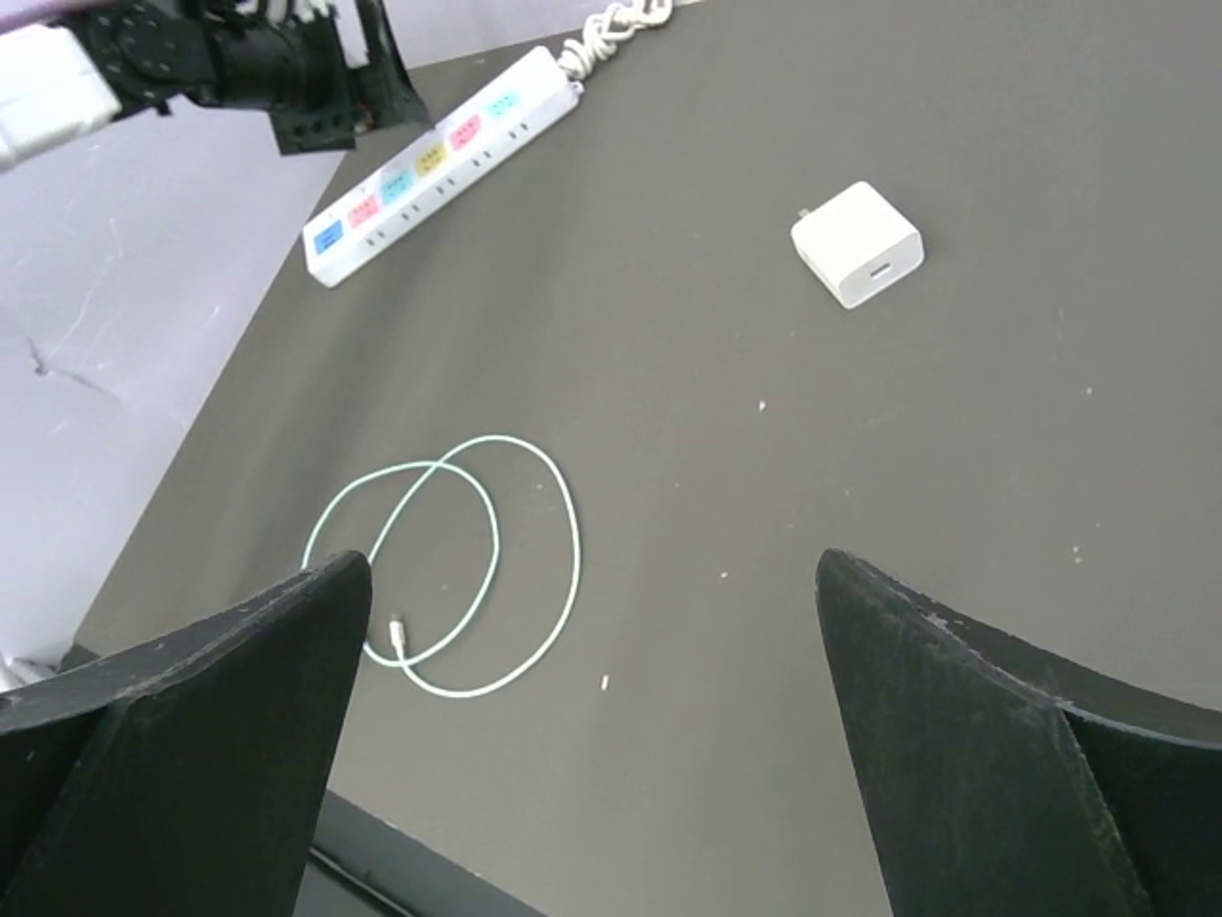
- If this photo were rotated a full 360 degrees, would the power strip end up to the right or left of the small plain white square block at pixel (860,243)?
[a] right
[b] left
- b
- Suppose the image is mirrored across its horizontal midline. Is the small plain white square block at pixel (860,243) then right or left of centre?
[a] right
[b] left
- a
- With a gradient filter shading the lower part of the frame, which of the power strip or the small plain white square block at pixel (860,243) receives heavier shading?
[a] the small plain white square block
[b] the power strip
- a
